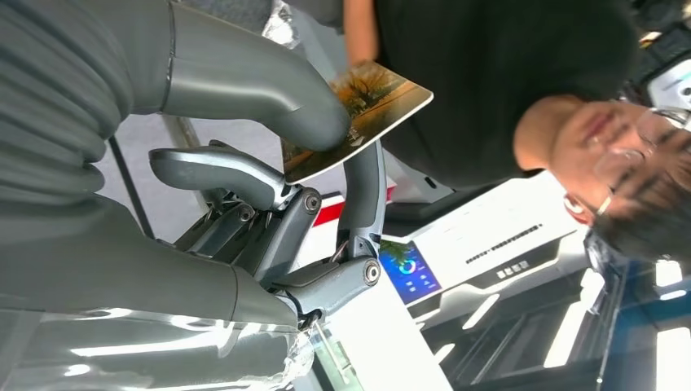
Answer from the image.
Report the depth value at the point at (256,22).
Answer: 1.24 meters.
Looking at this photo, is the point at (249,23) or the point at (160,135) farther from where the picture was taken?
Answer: The point at (160,135).
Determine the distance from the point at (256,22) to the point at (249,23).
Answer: 0.02 meters.
